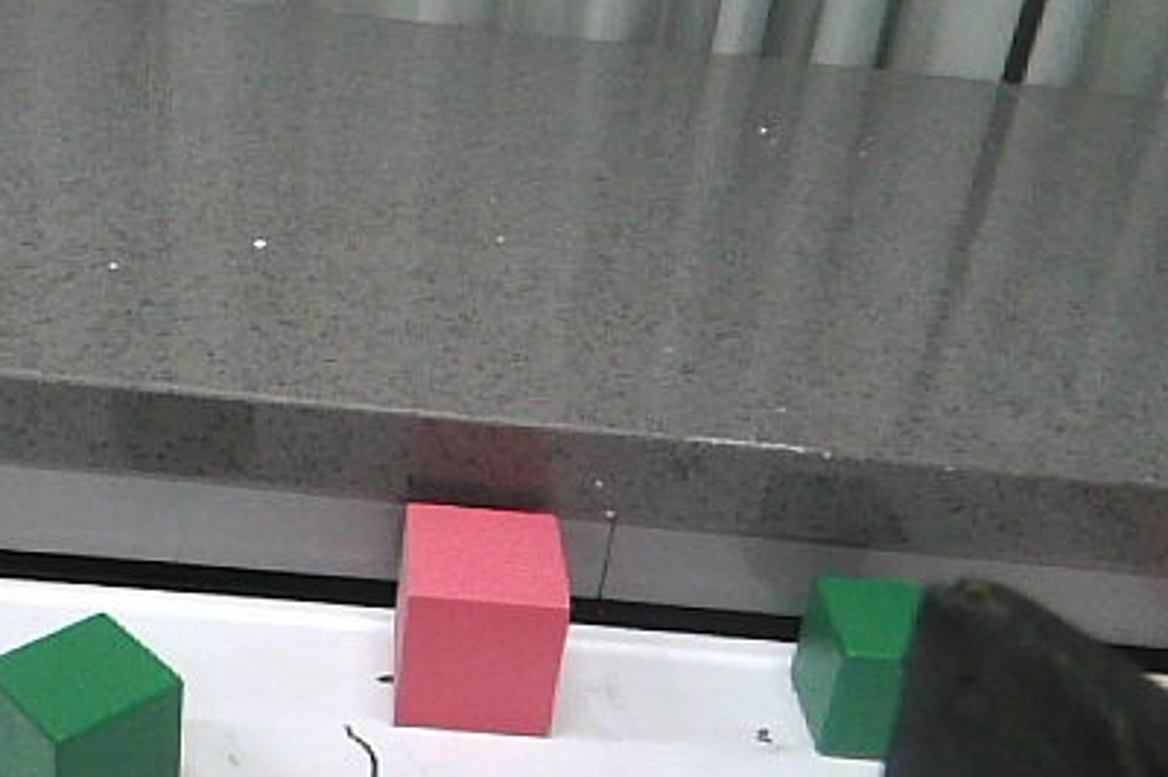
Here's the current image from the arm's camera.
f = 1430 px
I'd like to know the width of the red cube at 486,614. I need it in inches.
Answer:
2.5 in
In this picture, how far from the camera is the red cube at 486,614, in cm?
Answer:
51.0 cm
